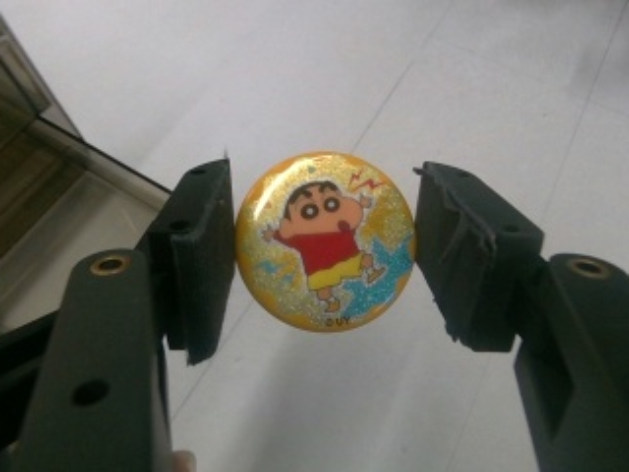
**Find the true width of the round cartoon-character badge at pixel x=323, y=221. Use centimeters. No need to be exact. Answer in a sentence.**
The width of the round cartoon-character badge at pixel x=323, y=221 is 4 cm.

